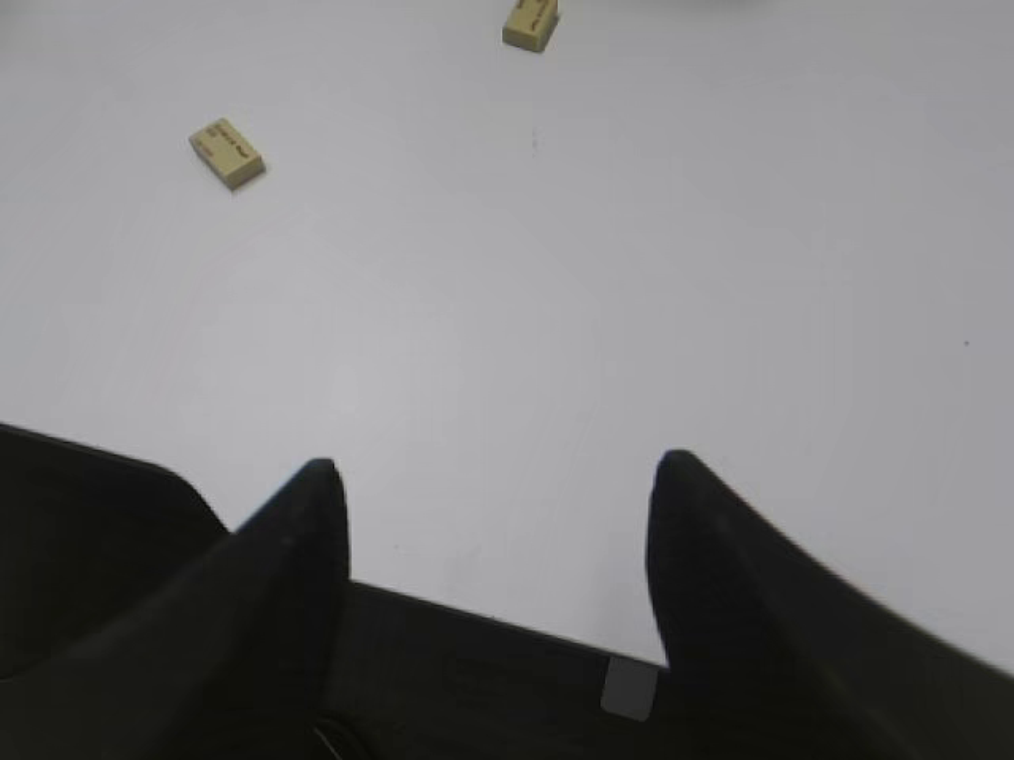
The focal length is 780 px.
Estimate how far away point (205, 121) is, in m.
0.40
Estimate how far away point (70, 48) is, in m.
0.41
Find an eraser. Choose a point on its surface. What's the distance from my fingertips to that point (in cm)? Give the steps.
Where the fingertips would meet: pixel (502, 514), depth ≈ 12.1 cm
Eraser: pixel (224, 149), depth ≈ 37.9 cm
Ahead = object depth − fingertip depth = 37.9 − 12.1 = 25.8 cm
Right of the fingertips ≈ -13.7 cm
Down from the fingertips ≈ -12.3 cm
Distance = √(ahead² + right² + down²) = √(25.8² + (-13.7)² + (-12.3)²) = 31.7 cm
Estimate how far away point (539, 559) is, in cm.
31.2
